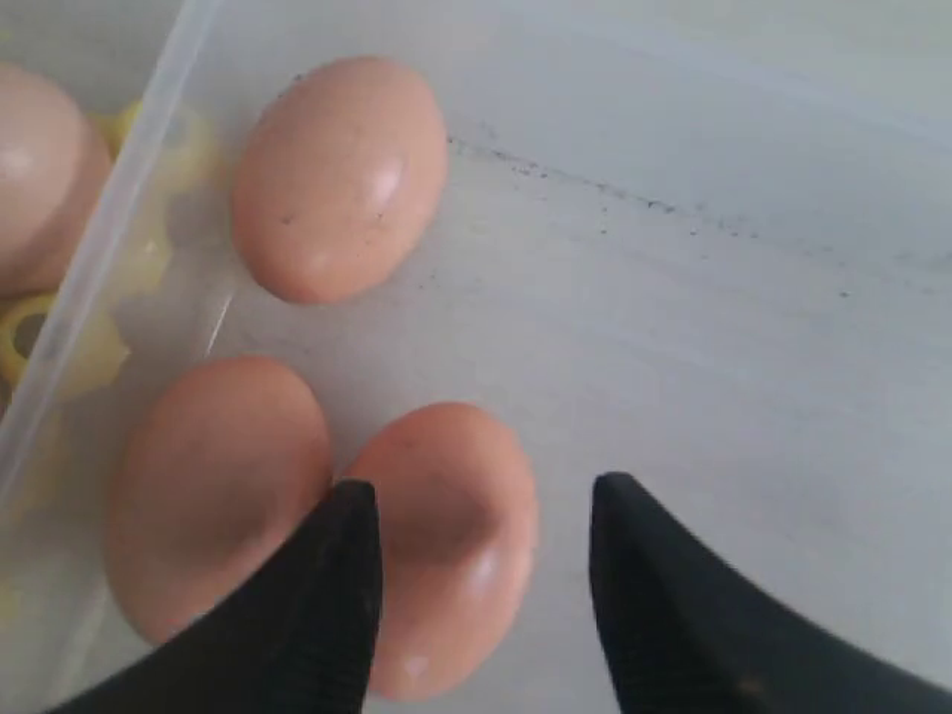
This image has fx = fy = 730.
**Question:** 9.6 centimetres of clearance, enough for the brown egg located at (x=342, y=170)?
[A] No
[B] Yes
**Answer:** [B]

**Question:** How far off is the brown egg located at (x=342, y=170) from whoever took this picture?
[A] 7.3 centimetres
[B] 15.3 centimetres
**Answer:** [B]

